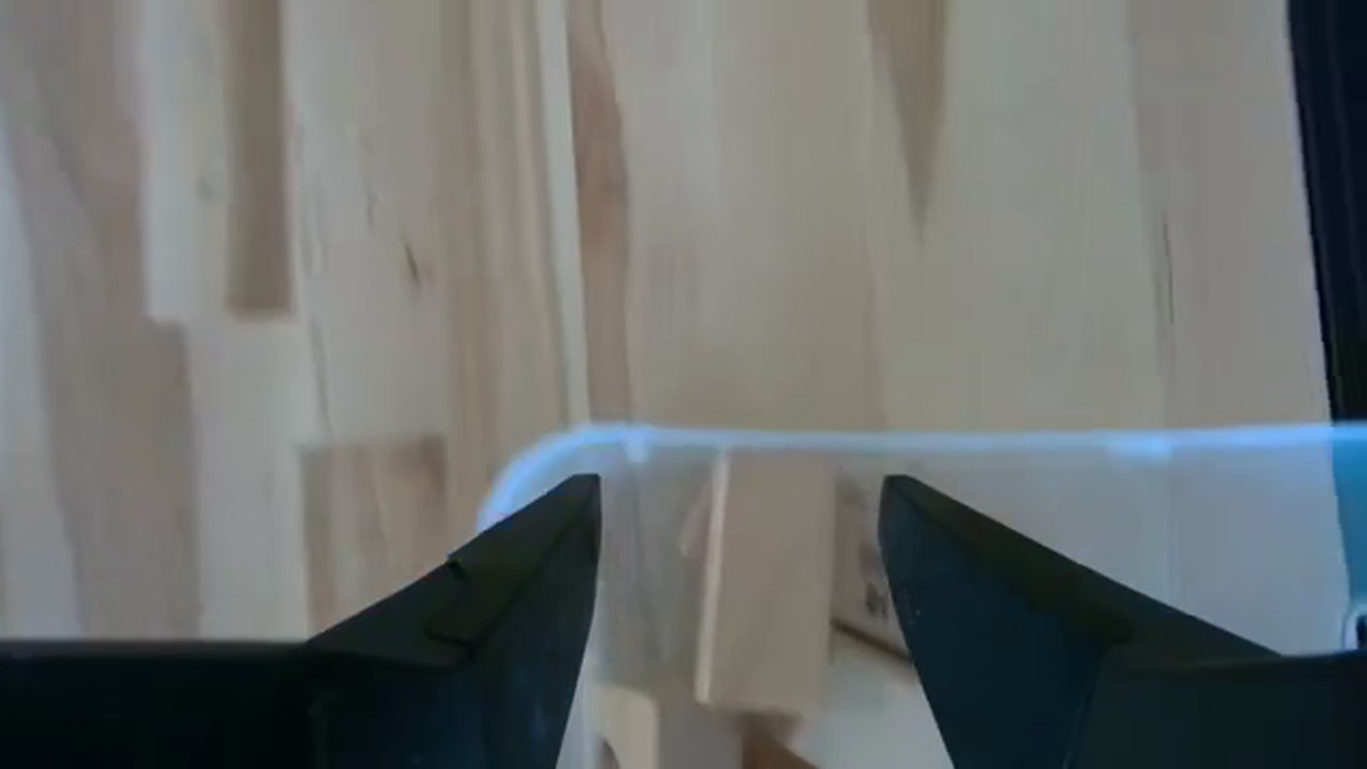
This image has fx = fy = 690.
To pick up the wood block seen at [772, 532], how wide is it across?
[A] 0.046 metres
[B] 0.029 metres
[B]
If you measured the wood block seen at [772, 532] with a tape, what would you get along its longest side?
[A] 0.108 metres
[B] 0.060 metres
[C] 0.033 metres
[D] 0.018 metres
[B]
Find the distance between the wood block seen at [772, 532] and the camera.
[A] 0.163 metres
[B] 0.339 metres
[A]
